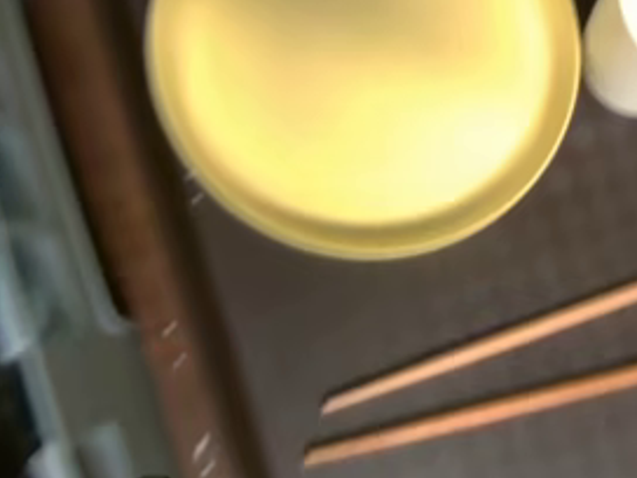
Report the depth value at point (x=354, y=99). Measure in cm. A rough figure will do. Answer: 35
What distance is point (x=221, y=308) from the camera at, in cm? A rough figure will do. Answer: 34
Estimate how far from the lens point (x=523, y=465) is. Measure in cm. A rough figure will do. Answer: 33
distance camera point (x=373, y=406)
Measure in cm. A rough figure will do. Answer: 33
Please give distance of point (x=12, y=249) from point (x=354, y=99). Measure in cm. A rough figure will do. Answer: 16
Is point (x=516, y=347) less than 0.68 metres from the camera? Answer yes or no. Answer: yes
